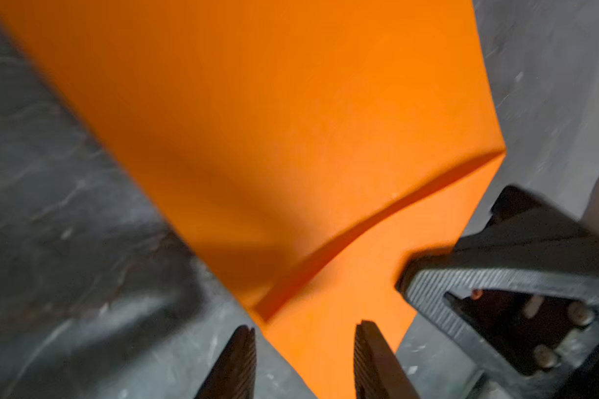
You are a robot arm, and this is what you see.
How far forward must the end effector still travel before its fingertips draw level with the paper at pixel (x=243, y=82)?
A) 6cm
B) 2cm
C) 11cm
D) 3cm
B) 2cm

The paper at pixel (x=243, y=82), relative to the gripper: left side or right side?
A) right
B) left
B) left

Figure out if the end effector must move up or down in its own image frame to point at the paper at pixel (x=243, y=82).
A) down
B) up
B) up

